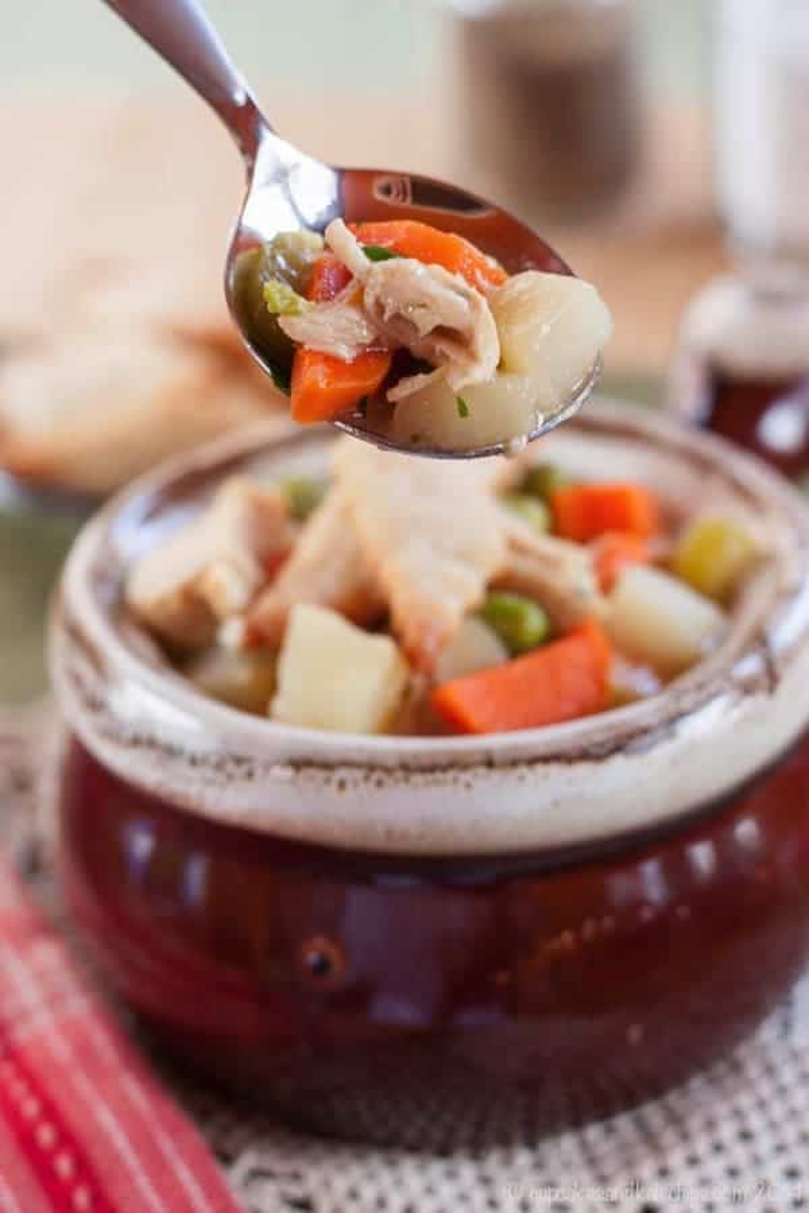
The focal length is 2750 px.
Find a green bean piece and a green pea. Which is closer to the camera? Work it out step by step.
Green bean piece: at (274, 270), depth ≈ 37.0 cm
Green pea: at (515, 621), depth ≈ 41.2 cm
Compare the depths: 37.0 < 41.2
Closer: green bean piece
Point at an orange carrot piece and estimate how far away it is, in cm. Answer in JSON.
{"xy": [533, 686], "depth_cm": 40.3}
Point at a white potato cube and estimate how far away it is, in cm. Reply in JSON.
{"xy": [469, 417], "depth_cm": 36.1}
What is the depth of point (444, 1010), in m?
0.394
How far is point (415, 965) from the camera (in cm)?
39.3
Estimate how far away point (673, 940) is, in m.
0.399
